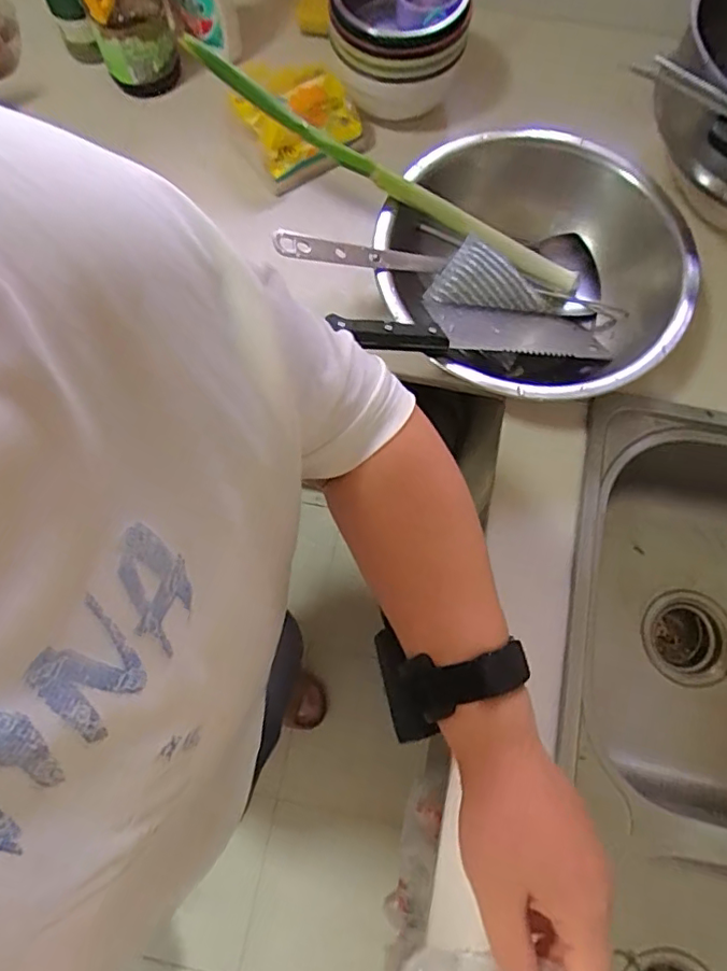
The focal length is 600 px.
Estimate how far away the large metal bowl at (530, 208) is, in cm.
59.8
